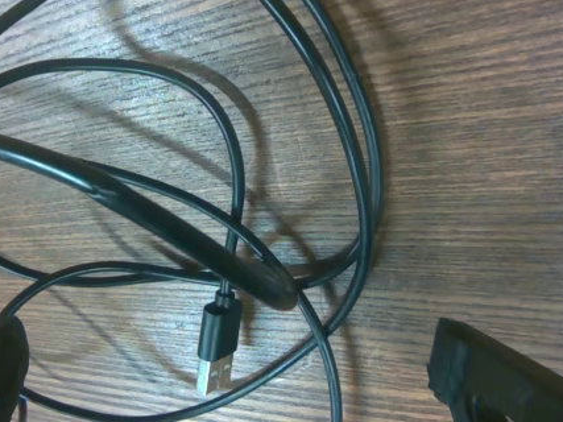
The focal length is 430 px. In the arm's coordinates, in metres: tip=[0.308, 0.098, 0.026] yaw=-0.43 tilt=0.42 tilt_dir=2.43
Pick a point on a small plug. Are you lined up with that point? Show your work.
Small plug: at (223, 310)
Going straight down, the gripper lands at: (287, 263)
Gap right in the picture ≈ -0.016 m
Gap up in the picture ≈ -0.014 m
Picture right, in the arm's axes = (cos(yaw), sin(yaw)) = (cos(-0.43), sin(-0.43)) = (0.909, -0.417)
Picture up, in the arm's axes = (-sin(yaw), cos(yaw)) = (0.417, 0.909)
Move = gap right × picture right + gap up × picture up = -0.016 × (0.909, -0.417) + (-0.014) × (0.417, 0.909) = (-0.020, -0.006) m
New position = tip + move = (0.308, 0.098) + (-0.020, -0.006) = (0.288, 0.092) m
Distance to move = √((-0.020)² + (-0.006)²) = 0.021 m
Lined up (within 0.02 m)? 0.021 ≥ 0.02, so no
